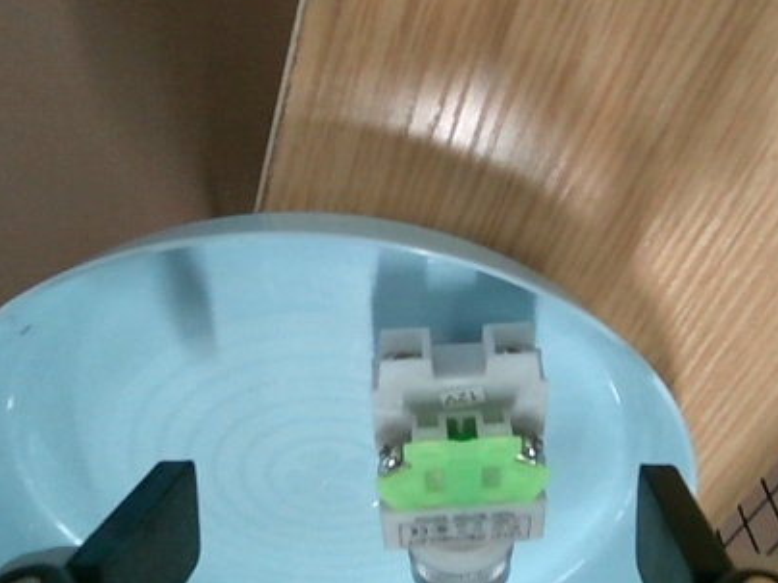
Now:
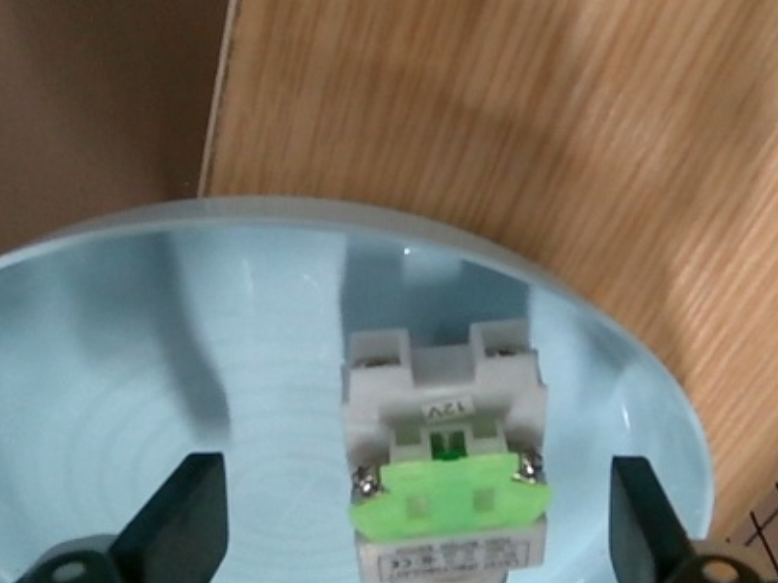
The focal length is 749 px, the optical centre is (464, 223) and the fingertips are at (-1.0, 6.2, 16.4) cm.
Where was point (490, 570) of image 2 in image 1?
[496, 541]
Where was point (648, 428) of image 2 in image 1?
[639, 420]
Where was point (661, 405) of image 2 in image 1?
[652, 400]
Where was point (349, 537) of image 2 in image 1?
[374, 509]
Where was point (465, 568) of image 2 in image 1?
[474, 538]
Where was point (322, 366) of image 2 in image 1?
[355, 359]
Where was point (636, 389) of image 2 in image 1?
[629, 386]
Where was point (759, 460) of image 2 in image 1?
[745, 457]
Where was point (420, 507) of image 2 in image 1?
[436, 481]
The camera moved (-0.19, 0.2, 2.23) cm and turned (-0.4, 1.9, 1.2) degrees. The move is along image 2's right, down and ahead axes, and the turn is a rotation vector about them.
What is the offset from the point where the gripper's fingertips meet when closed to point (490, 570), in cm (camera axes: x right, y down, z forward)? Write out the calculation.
In image 1: (496, 541)
Lens distortion: small
Without the rotation = (496, 541) rotated by (0.4, -1.9, -1.2) degrees = (478, 534)
Disparity in y = 534 - 570 = -36 px
Pixels from centre = 534 - 223 = 311 px
Depth = (focal length * move down - pixels from centre * move ahead) / disparity = (749 * 0.2 - 311 * 2.23) / (-36) = (149.8 - 693.53) / (-36) = -543.73 / (-36) = 15.1 cm
Right of the camera = (x - centre x) * depth / focal length = (490 - 464) * 15.1 / 749 = 0.5 cm
Down from the camera = (y - centre y) * depth / focal length = (570 - 223) * 15.1 / 749 = 7.0 cm
Offset = (right, down, depth) - fingertips = (0.5, 7.0, 15.1) - (-1.0, 6.2, 16.4) = (1.5, 0.8, -1.3) cm
If I closed now, would that point be between the fingertips? yes
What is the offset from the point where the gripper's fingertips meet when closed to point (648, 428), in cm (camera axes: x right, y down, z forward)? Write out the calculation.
In image 1: (639, 420)
Lens distortion: small
Without the rotation = (639, 420) rotated by (0.4, -1.9, -1.2) degrees = (617, 410)
Disparity in x = 617 - 648 = -31 px
Pixels from centre = 617 - 464 = 153 px
Depth = (focal length * move right - pixels from centre * move ahead) / disparity = (749 * (-0.19) - 153 * 2.23) / (-31) = (-142.31 - 341.19) / (-31) = -483.5 / (-31) = 15.6 cm
Right of the camera = (x - centre x) * depth / focal length = (648 - 464) * 15.6 / 749 = 3.8 cm
Down from the camera = (y - centre y) * depth / focal length = (428 - 223) * 15.6 / 749 = 4.3 cm
Offset = (right, down, depth) - fingertips = (3.8, 4.3, 15.6) - (-1.0, 6.2, 16.4) = (4.8, -1.9, -0.8) cm
If I closed now, would that point be between the fingertips? no
